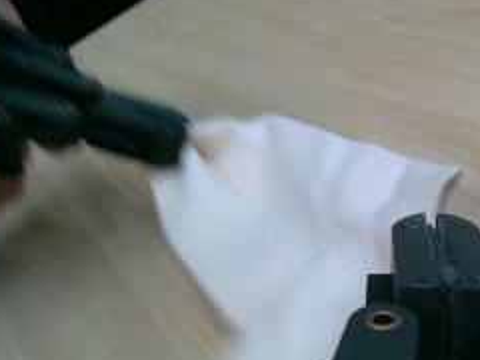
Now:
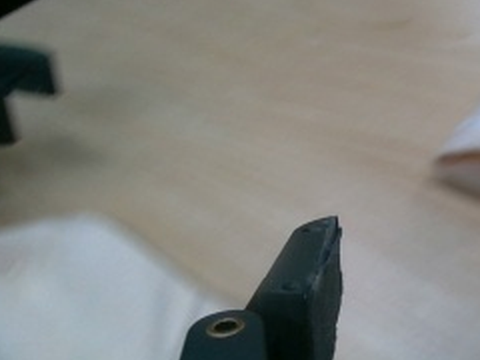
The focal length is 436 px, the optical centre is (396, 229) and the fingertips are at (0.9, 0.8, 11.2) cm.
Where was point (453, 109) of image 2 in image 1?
out of view
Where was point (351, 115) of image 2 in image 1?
[430, 95]
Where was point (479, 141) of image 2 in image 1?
out of view
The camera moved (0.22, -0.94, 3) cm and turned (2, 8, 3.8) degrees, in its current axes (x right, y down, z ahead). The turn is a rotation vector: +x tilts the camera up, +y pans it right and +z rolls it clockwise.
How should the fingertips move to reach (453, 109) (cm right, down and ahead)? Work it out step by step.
Match in image 1: out of view, so can't triangulate
Estimated depth ≈ 21.3 cm
Right of the camera = (x − centre x) × depth ÷ focal length = (453 − 396) × 21.3 ÷ 436 = 2.8 cm
Down from the camera = (y − centre y) × depth ÷ focal length = (109 − 229) × 21.3 ÷ 436 = -5.9 cm
Offset = (right, down, depth) − fingertips = (2.8, -5.9, 21.3) − (0.9, 0.8, 11.2) = (1.9, -6.7, 10.1) cm
If I closed now, would that point be between the fingertips? no
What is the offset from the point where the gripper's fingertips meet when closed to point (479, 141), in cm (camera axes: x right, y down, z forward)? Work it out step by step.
Match in image 1: out of view, so can't triangulate
Estimated depth ≈ 16.3 cm
Right of the camera = (x − centre x) × depth ÷ focal length = (479 − 396) × 16.3 ÷ 436 = 3.1 cm
Down from the camera = (y − centre y) × depth ÷ focal length = (141 − 229) × 16.3 ÷ 436 = -3.3 cm
Offset = (right, down, depth) − fingertips = (3.1, -3.3, 16.3) − (0.9, 0.8, 11.2) = (2.2, -4.1, 5.1) cm
If I closed now, would that point be between the fingertips? no
